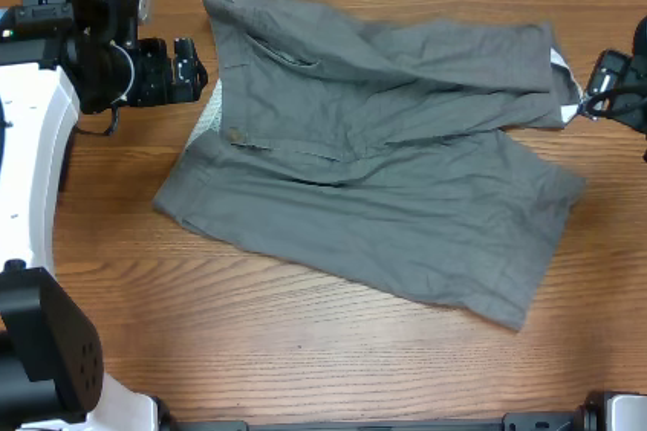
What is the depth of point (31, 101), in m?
0.510
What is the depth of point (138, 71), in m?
0.708
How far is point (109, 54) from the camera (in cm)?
66.7
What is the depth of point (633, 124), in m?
0.649
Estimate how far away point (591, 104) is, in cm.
67.7
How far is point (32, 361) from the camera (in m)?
0.435
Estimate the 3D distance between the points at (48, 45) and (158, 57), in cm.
17.7
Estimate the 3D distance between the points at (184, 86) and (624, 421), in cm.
53.8
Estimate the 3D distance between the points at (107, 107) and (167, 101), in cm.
6.6
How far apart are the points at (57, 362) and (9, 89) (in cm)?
20.7
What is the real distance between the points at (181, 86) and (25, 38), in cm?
20.1
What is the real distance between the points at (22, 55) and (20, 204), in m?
0.136
